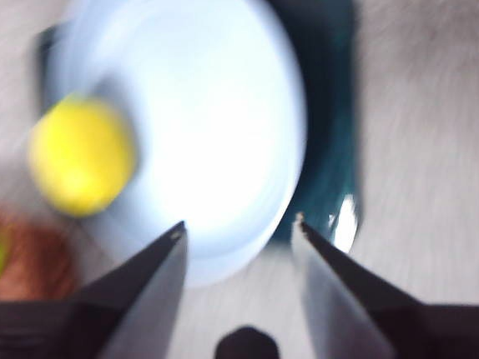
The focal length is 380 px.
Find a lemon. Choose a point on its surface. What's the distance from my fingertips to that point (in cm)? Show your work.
Where the fingertips would meet: at (244, 248), depth ≈ 12.3 cm
Lemon: at (81, 150), depth ≈ 23.9 cm
Forward = object depth − fingertip depth = 23.9 − 12.3 = 11.6 cm
Right of the fingertips ≈ -10.2 cm
Down from the fingertips ≈ -3.4 cm
Total distance = √(forward² + right² + down²) = √(11.6² + (-10.2)² + (-3.4)²) = 15.8 cm
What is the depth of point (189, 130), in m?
0.247
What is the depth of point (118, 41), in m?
0.257
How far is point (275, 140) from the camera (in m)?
0.211
